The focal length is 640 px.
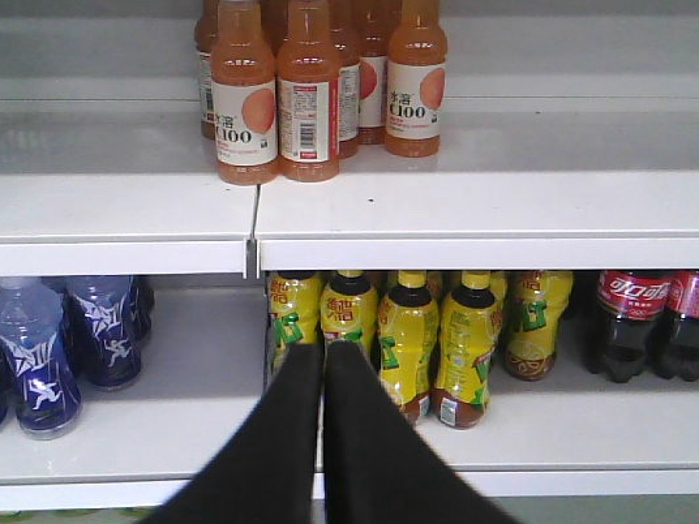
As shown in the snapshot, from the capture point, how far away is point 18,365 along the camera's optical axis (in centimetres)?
69.3

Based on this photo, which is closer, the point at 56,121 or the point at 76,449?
the point at 76,449

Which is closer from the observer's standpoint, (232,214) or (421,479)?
(421,479)

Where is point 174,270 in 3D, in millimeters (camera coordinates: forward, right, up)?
(563, -154, -8)

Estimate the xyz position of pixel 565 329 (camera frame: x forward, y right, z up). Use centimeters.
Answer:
(93.9, 30.5, -9.5)

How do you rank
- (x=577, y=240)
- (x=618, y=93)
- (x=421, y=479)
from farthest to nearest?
(x=618, y=93) → (x=577, y=240) → (x=421, y=479)

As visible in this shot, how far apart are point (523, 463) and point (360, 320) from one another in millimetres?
240

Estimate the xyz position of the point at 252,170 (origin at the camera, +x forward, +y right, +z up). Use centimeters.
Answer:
(64.6, -9.8, 9.3)

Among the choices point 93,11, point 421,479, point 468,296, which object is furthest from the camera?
point 93,11

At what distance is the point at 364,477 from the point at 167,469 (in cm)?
70.3

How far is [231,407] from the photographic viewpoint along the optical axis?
31.59 inches

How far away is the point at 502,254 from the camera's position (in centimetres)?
58.2

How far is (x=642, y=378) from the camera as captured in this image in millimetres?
867

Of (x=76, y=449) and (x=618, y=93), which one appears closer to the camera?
(x=76, y=449)

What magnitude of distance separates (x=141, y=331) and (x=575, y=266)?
566mm

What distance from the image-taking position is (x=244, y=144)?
2.063ft

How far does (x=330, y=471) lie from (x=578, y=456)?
0.722 meters

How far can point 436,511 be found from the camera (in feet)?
0.226

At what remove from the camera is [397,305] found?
0.703 m

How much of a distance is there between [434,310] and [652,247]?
223 mm

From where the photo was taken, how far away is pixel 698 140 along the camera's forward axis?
794mm

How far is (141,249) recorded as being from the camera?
1.827 ft

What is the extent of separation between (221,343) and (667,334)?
0.579 meters
